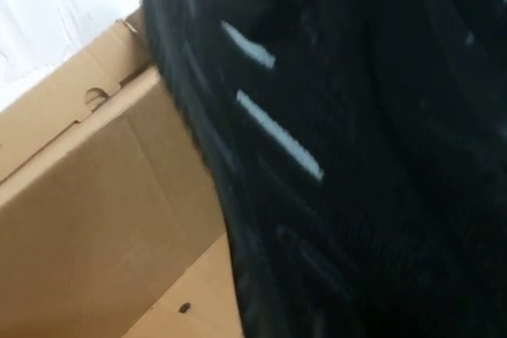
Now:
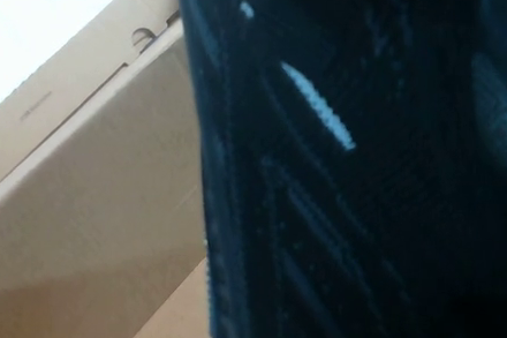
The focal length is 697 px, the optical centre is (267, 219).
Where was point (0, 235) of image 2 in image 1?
out of view
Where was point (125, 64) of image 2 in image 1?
[76, 121]
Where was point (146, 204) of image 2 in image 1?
[90, 261]
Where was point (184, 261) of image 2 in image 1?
[124, 318]
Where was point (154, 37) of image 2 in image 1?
[108, 97]
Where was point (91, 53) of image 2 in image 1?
[44, 109]
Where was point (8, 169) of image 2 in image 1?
out of view
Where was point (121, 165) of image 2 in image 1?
[68, 222]
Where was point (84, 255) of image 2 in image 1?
[25, 309]
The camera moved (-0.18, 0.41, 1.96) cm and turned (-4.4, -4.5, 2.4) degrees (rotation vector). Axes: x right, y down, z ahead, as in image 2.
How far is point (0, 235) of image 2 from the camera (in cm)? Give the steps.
Same point in image 1: out of view, so can't triangulate
Depth by eye ~ 31.1 cm
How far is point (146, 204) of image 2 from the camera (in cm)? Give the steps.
Same point in image 1: (90, 261)
Lens distortion: small
With the camera's turn undone = (90, 261) rotated by (4.4, 4.5, -2.4) degrees = (148, 213)
Disparity in y = 213 - 204 = 9 px, too small to triangulate
Depth by eye ~ 36.4 cm
